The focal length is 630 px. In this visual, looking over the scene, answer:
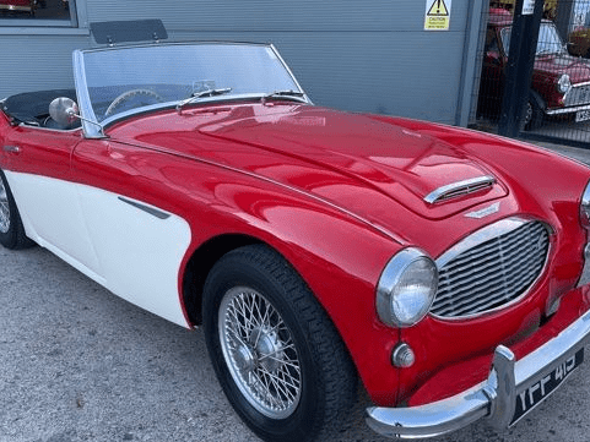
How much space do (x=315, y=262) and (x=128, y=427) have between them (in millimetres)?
1178

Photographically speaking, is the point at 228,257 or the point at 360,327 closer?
the point at 360,327

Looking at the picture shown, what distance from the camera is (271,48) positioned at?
3884mm

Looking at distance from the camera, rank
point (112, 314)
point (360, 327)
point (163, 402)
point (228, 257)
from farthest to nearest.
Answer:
1. point (112, 314)
2. point (163, 402)
3. point (228, 257)
4. point (360, 327)

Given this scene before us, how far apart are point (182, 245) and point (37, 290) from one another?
1662mm

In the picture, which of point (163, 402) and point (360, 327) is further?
point (163, 402)

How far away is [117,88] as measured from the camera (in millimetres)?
3299

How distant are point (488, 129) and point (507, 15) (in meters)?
1.69

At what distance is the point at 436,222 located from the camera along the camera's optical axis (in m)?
2.14

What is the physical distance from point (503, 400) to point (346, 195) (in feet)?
2.79

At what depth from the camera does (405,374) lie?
6.56ft

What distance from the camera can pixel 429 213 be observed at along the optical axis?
2.17 meters

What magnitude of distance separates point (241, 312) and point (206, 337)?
10.2 inches

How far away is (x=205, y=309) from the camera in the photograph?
2.50 m

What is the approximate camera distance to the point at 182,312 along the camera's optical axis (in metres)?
2.68

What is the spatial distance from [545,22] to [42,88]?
5.51m

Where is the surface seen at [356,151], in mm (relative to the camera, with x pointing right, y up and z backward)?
(259, 295, -2634)

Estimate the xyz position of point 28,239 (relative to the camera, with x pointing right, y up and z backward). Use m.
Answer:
(-1.78, -0.12, -4.24)

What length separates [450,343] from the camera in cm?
208

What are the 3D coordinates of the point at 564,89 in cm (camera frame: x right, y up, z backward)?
(313, 152, -718)

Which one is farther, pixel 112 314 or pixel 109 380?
pixel 112 314

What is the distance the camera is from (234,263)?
226cm

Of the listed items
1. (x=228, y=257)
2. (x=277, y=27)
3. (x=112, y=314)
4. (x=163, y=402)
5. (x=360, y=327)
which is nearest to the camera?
(x=360, y=327)
